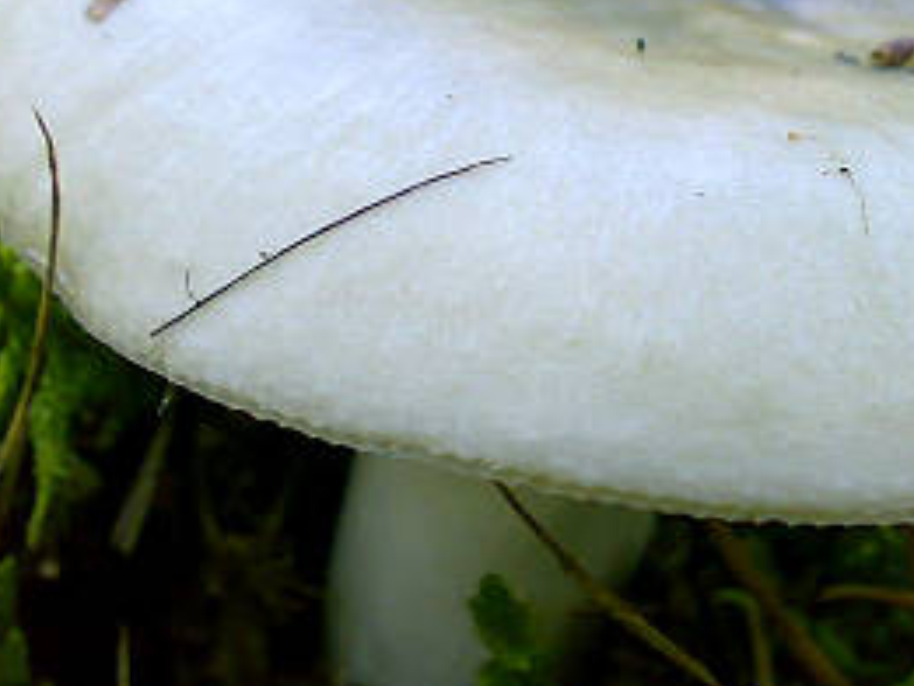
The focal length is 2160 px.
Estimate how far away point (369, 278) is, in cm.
10.7
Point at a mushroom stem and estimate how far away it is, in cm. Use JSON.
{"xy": [442, 572], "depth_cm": 14.5}
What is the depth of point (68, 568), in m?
0.148
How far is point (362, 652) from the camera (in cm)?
15.0
